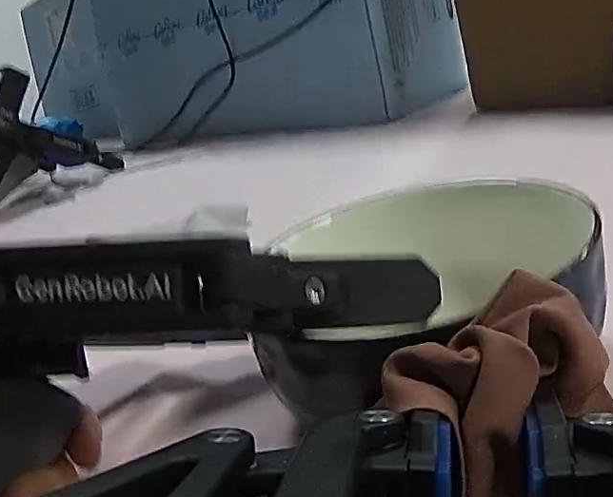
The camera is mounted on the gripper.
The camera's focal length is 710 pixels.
| the point at (204, 133) range from camera | 885 mm. |
| point-to-point distance the point at (556, 15)–the point at (379, 442) | 549 mm. |
| the point at (565, 327) vs the point at (379, 442) farther | The point at (565, 327). |
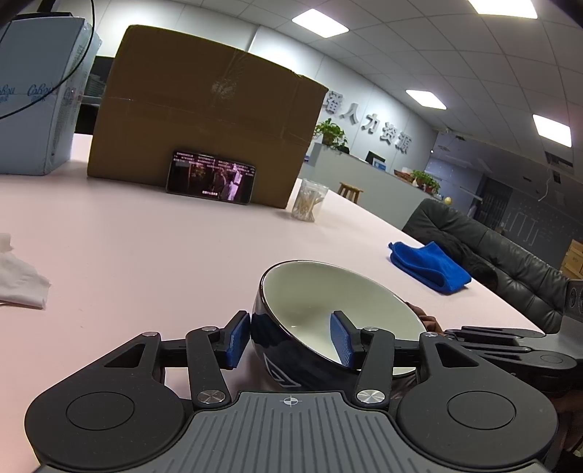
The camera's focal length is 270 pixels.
| the point at (269, 26) range from camera | 3095 mm. |
| point-to-point distance the point at (471, 183)–the point at (287, 126) | 6781 mm. |
| the point at (524, 243) vs the point at (360, 228) farther | The point at (524, 243). |
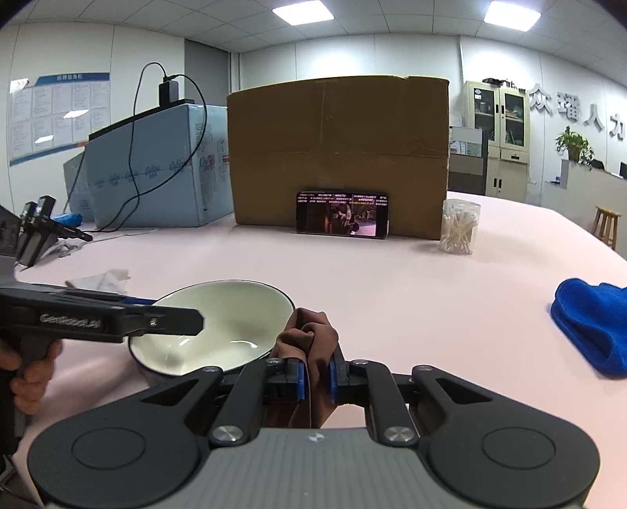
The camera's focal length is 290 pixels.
| the point at (276, 91) range from camera | 465 mm. |
| point-to-point distance the point at (457, 259)–the point at (433, 193) | 126 mm. |
| the point at (346, 189) vs the point at (481, 302) farther | The point at (346, 189). |
